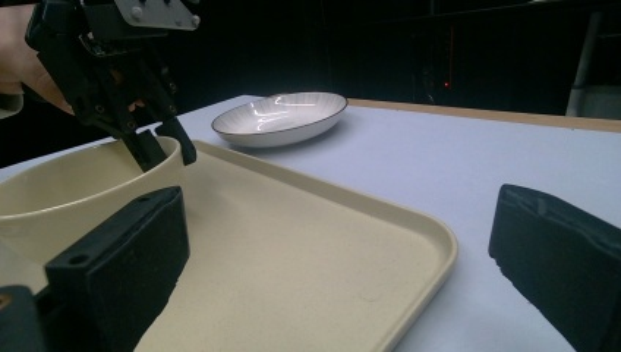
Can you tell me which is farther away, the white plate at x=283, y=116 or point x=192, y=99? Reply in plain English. Of the white plate at x=283, y=116 and point x=192, y=99, the more remote from the camera is point x=192, y=99.
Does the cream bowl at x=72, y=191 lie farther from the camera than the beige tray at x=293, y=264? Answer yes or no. Yes
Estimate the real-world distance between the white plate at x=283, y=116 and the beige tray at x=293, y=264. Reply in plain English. In the real scene, the white plate at x=283, y=116 and the beige tray at x=293, y=264 are separated by 0.318 m, point to point.
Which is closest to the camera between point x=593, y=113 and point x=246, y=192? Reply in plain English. Checking point x=593, y=113 against point x=246, y=192, the one with less depth is point x=246, y=192.
